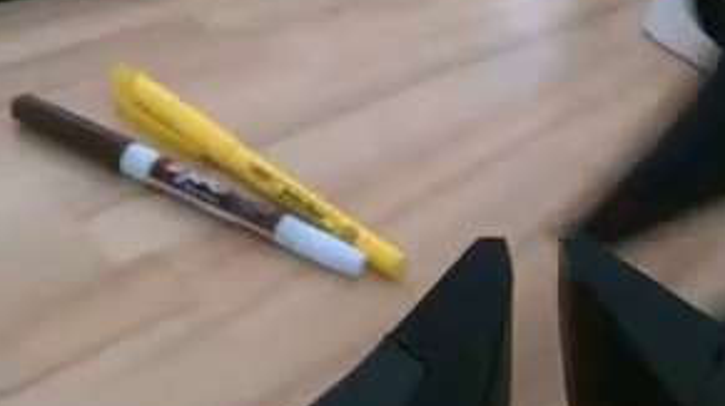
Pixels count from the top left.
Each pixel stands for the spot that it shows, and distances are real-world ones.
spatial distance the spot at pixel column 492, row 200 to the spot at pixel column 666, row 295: 0.235 m
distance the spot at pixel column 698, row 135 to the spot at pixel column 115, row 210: 0.188 m
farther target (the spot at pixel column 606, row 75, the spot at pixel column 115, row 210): The spot at pixel column 606, row 75
